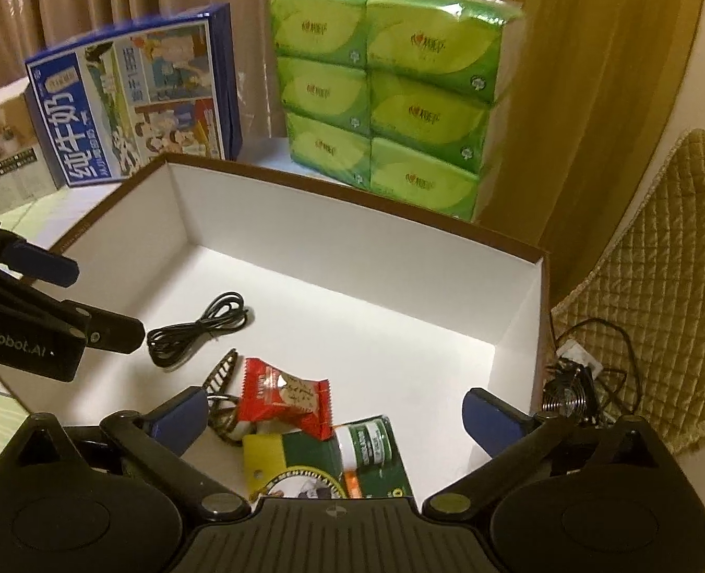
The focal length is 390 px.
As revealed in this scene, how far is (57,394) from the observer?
255 mm

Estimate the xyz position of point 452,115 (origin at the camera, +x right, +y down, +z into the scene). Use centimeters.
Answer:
(9.7, -16.4, 34.0)

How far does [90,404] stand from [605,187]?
88.8cm

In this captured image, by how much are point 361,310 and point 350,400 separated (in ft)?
0.297

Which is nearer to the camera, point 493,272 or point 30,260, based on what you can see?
point 30,260

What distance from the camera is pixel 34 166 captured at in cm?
42.6

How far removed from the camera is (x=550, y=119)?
55.2 centimetres

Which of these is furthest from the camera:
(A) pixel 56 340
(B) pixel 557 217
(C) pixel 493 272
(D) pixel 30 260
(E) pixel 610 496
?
(B) pixel 557 217

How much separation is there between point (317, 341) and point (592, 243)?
74.1 cm

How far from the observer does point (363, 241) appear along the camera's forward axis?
311mm

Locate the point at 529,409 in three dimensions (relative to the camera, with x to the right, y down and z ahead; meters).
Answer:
(0.093, 0.063, 0.181)

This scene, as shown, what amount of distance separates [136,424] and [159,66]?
447mm

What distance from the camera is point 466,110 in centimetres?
32.8

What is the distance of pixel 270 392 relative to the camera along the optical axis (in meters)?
0.257

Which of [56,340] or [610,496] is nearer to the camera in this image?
[610,496]

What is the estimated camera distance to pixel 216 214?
35.6 cm

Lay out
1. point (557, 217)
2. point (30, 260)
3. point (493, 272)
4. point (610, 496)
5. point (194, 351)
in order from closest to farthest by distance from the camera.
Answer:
point (610, 496)
point (30, 260)
point (493, 272)
point (194, 351)
point (557, 217)

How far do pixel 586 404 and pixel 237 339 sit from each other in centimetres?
55.6

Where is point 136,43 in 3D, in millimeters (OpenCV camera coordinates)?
(-248, -288, 339)

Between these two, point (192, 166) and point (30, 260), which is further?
point (192, 166)

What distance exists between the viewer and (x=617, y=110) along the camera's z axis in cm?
52.7

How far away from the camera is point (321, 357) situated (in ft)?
1.058

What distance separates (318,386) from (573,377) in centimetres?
50.5
